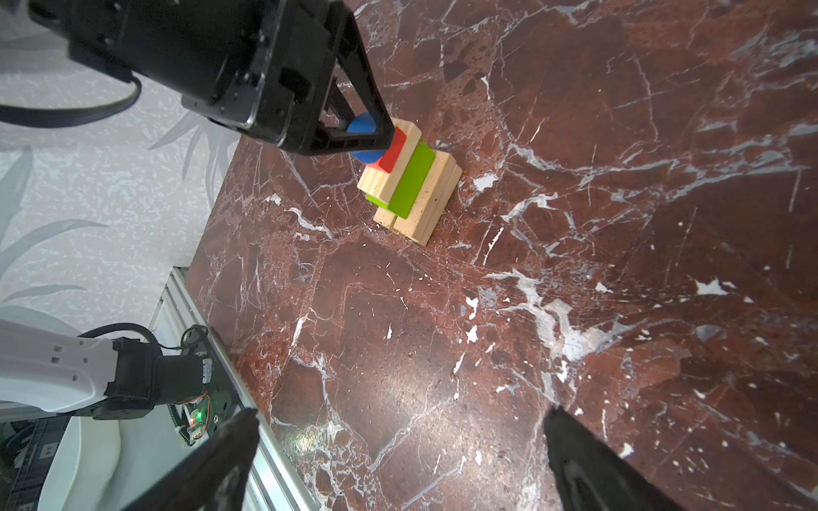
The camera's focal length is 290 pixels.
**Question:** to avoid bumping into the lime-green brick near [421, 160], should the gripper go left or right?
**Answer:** left

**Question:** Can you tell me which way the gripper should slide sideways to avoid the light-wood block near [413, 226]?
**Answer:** left

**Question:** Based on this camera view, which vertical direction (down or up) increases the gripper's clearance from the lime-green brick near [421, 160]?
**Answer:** down

